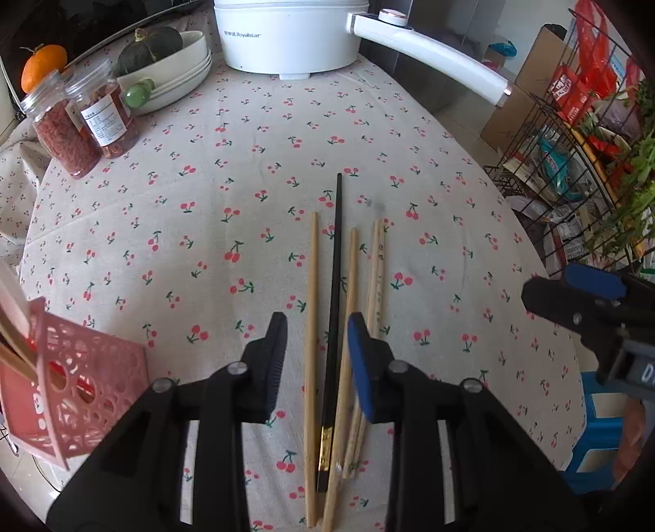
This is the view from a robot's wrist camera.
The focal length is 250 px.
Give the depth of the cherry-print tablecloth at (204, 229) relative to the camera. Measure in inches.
7.4

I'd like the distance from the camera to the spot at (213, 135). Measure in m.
0.231

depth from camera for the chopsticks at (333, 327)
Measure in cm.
16.0

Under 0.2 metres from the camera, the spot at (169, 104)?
no

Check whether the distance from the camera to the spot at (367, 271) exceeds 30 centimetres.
no

